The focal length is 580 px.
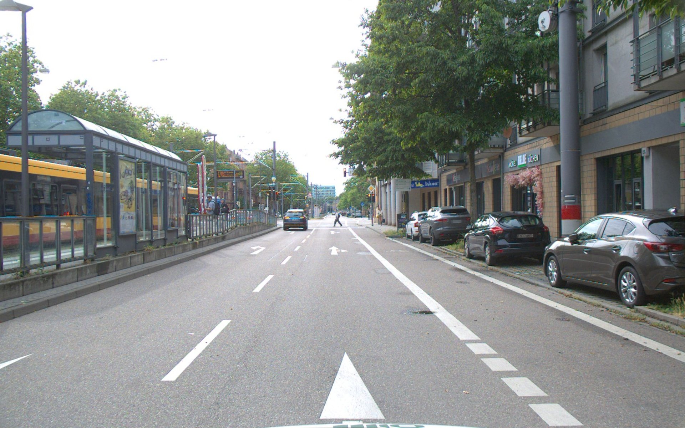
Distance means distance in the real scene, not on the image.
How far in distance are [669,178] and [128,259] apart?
1509cm

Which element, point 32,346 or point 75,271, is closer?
point 32,346

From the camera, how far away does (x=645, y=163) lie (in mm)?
17108

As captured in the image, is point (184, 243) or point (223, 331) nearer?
point (223, 331)

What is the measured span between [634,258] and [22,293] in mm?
9541

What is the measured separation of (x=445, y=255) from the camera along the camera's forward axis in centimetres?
2040

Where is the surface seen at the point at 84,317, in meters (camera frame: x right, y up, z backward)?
(-3.73, -1.44, -8.15)

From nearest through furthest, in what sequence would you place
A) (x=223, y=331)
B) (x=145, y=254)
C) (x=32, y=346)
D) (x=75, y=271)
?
(x=32, y=346), (x=223, y=331), (x=75, y=271), (x=145, y=254)

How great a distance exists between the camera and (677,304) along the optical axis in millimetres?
8233

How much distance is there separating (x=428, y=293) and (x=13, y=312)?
22.1 ft

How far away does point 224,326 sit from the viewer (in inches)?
294

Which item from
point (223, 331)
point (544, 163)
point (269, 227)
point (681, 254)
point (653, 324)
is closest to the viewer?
point (223, 331)

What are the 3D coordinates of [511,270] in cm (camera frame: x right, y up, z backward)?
(421, -146, -1481)

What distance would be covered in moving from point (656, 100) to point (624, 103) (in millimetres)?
2013

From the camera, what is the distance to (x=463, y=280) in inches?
500

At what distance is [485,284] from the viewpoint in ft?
39.6

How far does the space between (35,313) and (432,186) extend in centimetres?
4248

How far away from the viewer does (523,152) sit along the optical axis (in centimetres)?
2755

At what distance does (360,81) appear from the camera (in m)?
20.8

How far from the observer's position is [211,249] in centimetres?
2143

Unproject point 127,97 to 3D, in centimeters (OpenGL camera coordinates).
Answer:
(-2976, 1452, -7786)

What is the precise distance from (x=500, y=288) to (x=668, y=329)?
4159 mm

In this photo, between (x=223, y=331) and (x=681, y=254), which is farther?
(x=681, y=254)
